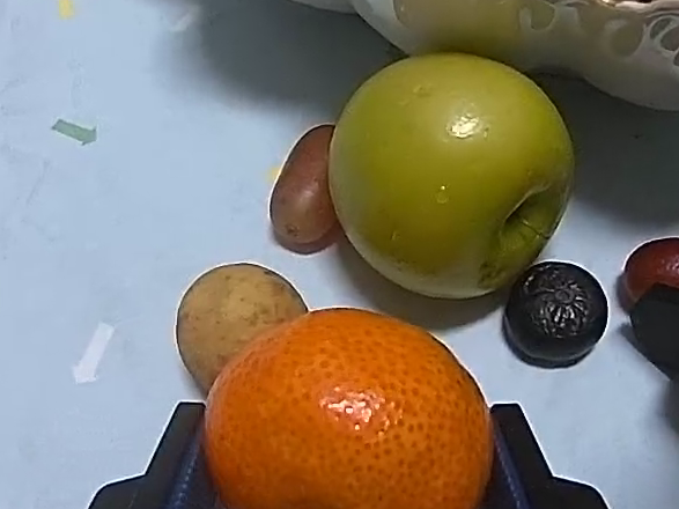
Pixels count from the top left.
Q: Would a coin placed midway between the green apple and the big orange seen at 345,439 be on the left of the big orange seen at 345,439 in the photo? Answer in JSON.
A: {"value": "no"}
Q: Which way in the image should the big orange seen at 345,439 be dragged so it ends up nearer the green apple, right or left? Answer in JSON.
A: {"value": "right"}
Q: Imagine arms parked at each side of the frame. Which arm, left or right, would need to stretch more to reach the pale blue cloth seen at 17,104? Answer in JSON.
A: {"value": "right"}
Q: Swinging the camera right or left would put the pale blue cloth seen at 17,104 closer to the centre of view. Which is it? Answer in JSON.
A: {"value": "left"}
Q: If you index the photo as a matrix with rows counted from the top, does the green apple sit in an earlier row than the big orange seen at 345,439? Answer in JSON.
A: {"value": "yes"}
